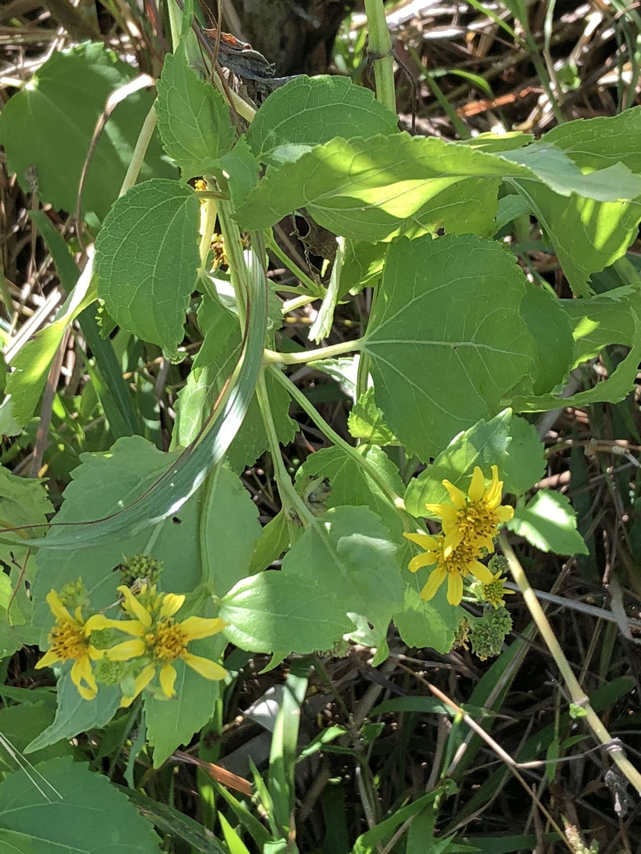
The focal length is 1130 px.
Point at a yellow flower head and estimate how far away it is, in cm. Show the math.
Location: (159, 638)
Edges: (99, 614), (225, 674)
Size in the image = √((225 − 99)² + (674 − 614)²) = 140 px
Physical size ≈ 4.3 cm
Depth = focal length × physical size ÷ size in the image = 1130 × 4.3 ÷ 140 = 34.7 cm
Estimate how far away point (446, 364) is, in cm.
39.7
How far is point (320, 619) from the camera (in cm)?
33.9
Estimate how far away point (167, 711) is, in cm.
36.3
